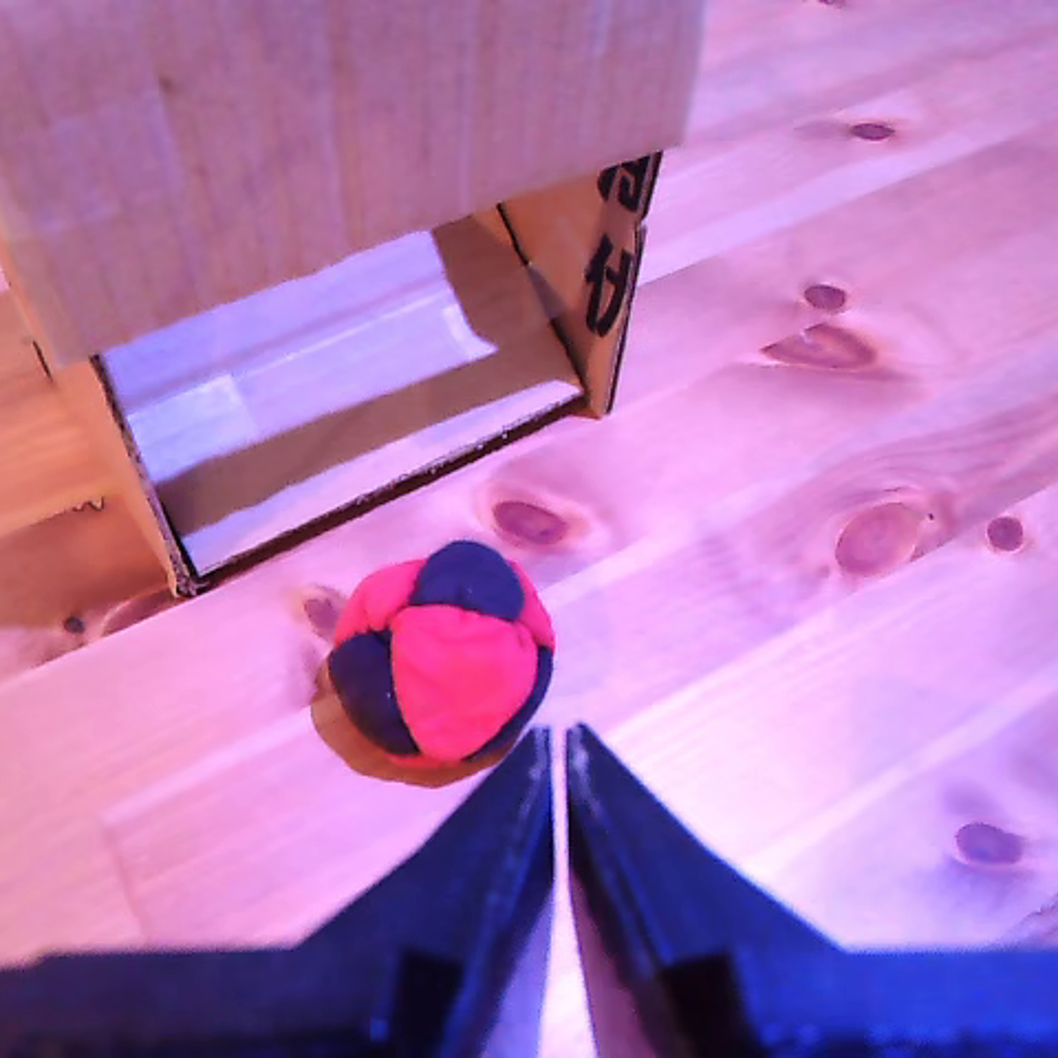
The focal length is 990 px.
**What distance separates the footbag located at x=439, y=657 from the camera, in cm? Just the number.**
23.4

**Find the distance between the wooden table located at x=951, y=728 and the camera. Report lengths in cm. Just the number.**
27.6

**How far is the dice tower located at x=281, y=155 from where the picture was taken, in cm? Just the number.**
18.7

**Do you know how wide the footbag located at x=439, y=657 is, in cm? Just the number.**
5.7

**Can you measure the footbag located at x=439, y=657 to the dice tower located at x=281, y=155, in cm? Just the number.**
11.4

